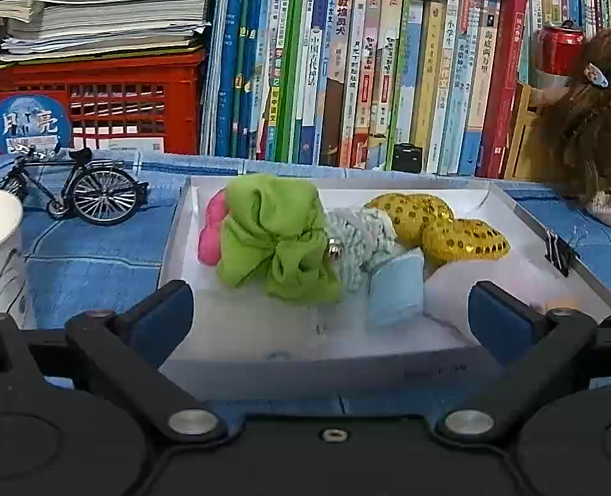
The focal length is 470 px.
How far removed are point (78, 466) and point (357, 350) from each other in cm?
23.5

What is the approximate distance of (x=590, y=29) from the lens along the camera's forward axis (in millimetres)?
519

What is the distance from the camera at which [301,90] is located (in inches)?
19.23

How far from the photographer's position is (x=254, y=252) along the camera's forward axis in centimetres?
24.3

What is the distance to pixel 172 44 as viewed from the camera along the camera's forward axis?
378 mm

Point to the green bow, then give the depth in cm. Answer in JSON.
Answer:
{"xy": [277, 238], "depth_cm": 23.6}

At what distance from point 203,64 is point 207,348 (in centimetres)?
31.6

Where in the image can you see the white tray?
(507, 220)

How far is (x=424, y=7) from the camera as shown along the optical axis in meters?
0.479

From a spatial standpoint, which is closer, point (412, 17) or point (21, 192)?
point (21, 192)

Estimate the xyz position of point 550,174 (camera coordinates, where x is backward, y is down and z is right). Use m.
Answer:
(-0.517, -0.082, 0.299)

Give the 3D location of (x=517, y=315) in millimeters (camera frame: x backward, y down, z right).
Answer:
(-107, 18, 51)

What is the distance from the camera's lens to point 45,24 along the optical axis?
0.368 metres

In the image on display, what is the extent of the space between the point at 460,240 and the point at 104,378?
294mm

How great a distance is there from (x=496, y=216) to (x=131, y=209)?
34.3cm

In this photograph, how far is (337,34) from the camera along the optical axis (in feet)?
1.522

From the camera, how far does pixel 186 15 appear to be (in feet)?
1.265

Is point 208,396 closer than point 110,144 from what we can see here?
Yes

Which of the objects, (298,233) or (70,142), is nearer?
(298,233)
